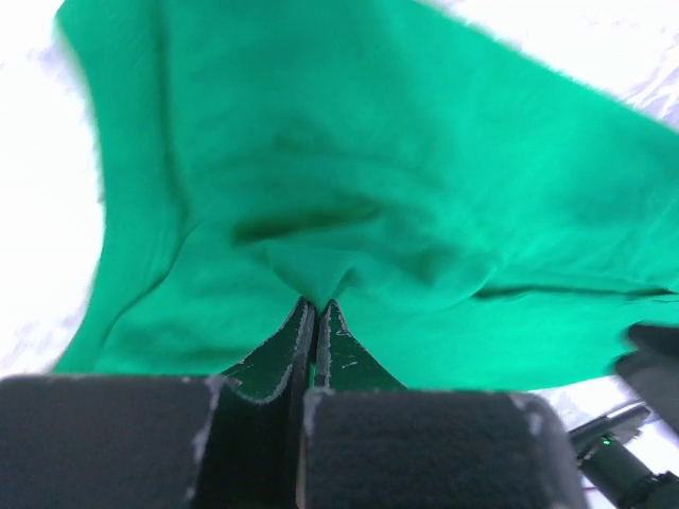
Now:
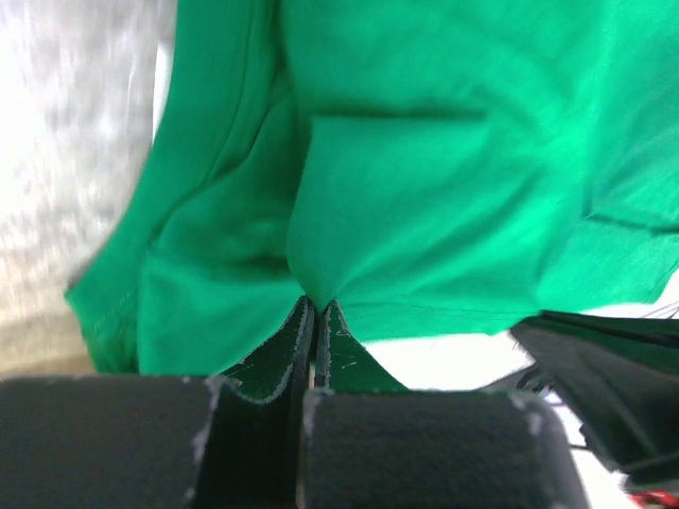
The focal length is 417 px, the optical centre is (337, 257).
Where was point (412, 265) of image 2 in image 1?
hidden
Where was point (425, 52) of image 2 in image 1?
[312, 179]
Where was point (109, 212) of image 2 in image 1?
[69, 323]
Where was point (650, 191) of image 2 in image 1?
[604, 260]
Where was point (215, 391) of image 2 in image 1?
on the gripper
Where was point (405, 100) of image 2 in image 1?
[306, 215]
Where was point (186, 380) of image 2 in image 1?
on the gripper
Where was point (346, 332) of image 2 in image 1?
on the gripper
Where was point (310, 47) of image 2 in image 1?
[209, 190]
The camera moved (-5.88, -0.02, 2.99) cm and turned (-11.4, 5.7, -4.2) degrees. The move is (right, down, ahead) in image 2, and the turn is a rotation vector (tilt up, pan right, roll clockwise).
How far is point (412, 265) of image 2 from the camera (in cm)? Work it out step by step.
Match in image 1: hidden, so can't triangulate
Depth ≈ 21.6 cm
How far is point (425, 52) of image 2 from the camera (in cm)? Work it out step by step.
Match in image 1: (312, 179)
Lens distortion: small
With the camera's turn undone = (312, 179) rotated by (11.4, -5.7, 4.2) degrees = (276, 84)
Parallax in x = 276 - 425 = -149 px
Pixels from centre = 276 - 337 = -61 px
Depth = (focal length * move right - pixels from centre * move ahead) / parallax = (417 * (-5.88) - (-61) * 2.99) / (-149) = (-2451.96 - (-182.39)) / (-149) = -2269.57 / (-149) = 15.2 cm
